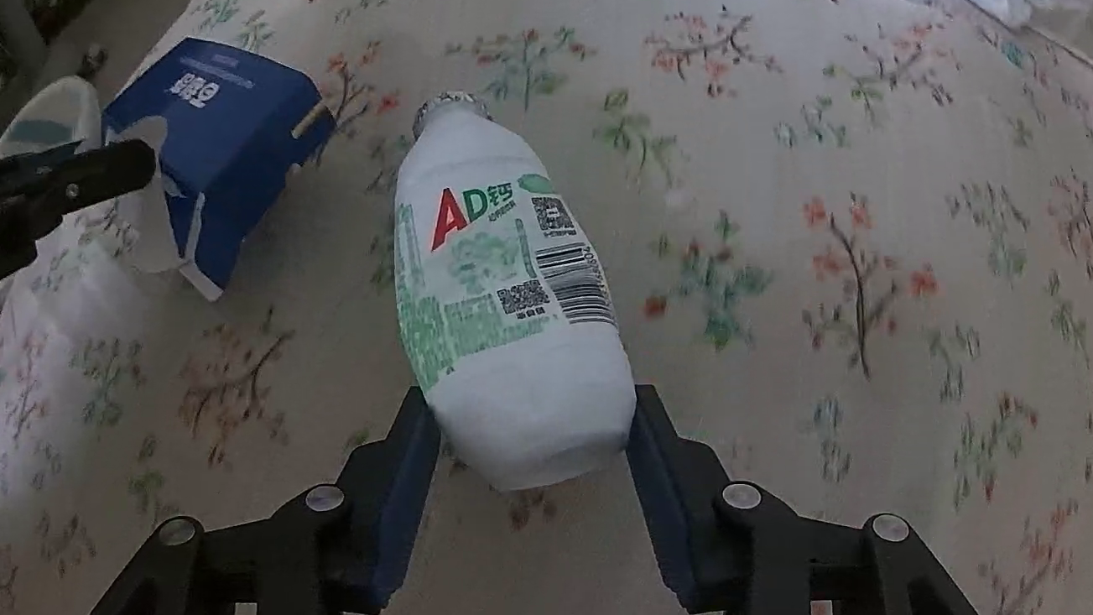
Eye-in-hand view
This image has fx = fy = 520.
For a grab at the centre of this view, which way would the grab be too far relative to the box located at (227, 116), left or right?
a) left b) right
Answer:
b
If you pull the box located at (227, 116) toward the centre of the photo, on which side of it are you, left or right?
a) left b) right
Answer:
b
